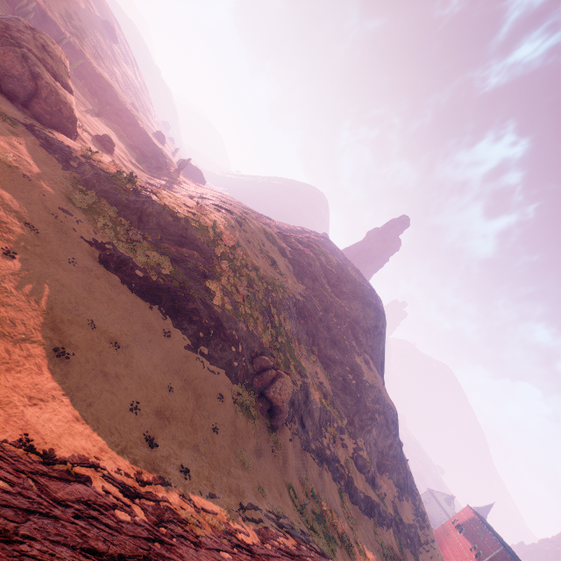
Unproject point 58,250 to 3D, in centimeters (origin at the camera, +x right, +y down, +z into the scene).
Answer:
(-1126, -153, 1421)

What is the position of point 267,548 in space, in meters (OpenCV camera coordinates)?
(-0.50, 10.51, 11.01)

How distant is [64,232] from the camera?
1548 cm

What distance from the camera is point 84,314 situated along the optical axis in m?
13.0

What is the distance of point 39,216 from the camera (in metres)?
14.5

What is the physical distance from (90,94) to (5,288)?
6511 centimetres

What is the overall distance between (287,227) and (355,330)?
103 feet

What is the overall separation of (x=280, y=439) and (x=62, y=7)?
89.1 meters

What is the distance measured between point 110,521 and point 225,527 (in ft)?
18.5

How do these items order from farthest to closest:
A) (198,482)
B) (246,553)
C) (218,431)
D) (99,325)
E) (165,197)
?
(165,197)
(218,431)
(99,325)
(198,482)
(246,553)

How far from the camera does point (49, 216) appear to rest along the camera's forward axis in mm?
15156

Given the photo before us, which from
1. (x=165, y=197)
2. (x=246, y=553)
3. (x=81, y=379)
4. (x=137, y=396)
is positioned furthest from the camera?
(x=165, y=197)

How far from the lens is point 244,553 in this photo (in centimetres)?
940

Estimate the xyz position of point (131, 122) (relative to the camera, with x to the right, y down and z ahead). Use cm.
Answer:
(-3247, -3437, 6094)

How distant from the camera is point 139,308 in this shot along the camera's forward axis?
1734 centimetres

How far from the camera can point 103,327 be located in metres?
13.6

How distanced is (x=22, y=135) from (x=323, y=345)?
1494 inches

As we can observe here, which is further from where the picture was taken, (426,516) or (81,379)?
(426,516)

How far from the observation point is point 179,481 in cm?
1055

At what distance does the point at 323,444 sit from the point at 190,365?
18014 millimetres

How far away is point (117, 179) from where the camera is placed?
22.0 m

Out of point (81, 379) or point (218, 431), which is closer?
point (81, 379)
